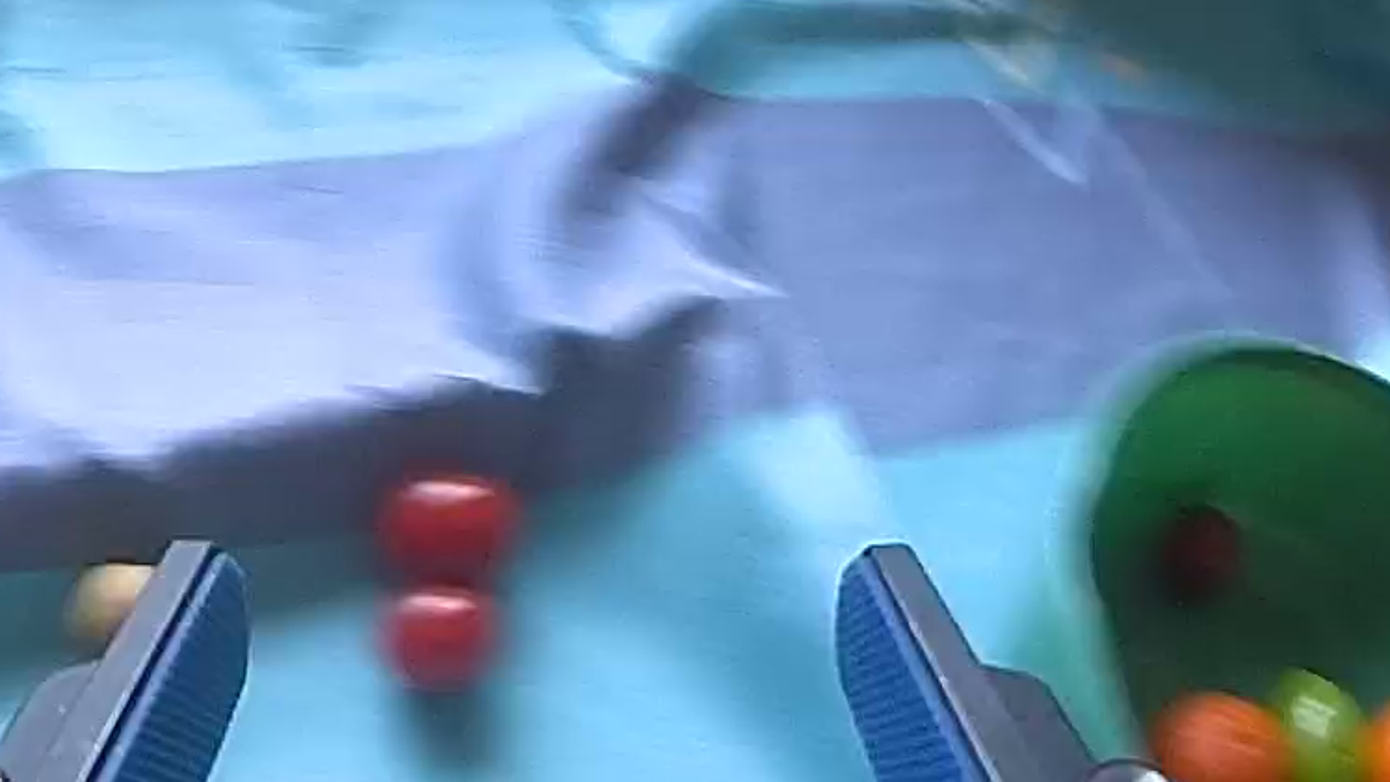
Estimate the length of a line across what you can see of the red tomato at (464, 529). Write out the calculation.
Actual size ≈ 3.4 cm
Edge pixels: (378, 529), (515, 529)
Apparent size = 515 - 378 = 137 px
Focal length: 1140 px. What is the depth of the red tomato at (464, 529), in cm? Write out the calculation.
Distance = focal length × actual size / apparent size = 1140 × 3.4 / 137 = 28.3 cm
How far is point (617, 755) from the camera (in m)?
0.256
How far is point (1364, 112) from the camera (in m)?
0.555
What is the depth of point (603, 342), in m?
0.299
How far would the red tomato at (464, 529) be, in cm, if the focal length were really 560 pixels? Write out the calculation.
Distance = focal length × actual size / apparent size = 560 × 3.4 / 137 = 13.9 cm
